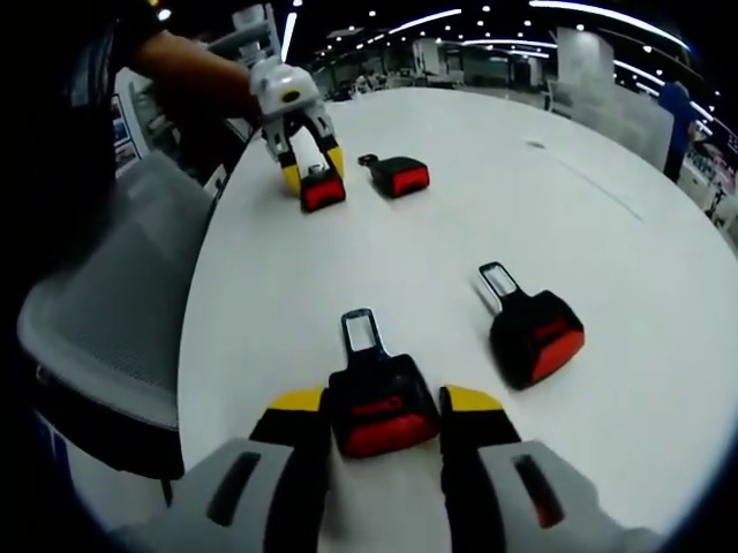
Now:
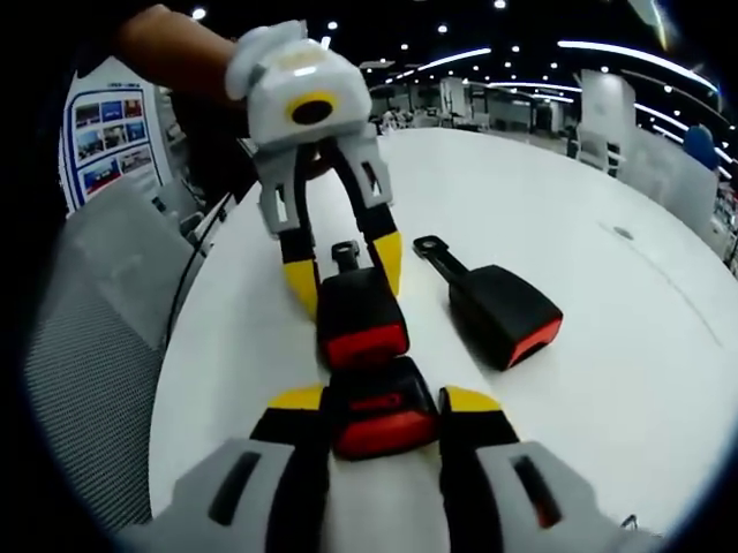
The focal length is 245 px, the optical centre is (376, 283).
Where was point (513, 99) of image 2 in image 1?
[490, 56]
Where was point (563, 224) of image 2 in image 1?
[477, 141]
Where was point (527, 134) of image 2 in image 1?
[505, 89]
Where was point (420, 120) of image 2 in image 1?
[393, 81]
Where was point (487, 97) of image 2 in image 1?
[462, 55]
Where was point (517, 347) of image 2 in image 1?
[397, 177]
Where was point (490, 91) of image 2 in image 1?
[465, 49]
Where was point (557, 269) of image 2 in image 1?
[455, 161]
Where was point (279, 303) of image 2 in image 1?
[281, 197]
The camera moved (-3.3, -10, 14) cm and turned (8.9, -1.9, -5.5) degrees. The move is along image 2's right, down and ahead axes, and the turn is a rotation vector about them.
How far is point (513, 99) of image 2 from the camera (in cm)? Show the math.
Match in image 1: (490, 56)
Lens distortion: too large to triangulate
Depth ≈ 373.2 cm
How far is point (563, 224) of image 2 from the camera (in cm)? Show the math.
Match in image 1: (477, 141)
Lens distortion: too large to triangulate
Depth ≈ 24.7 cm
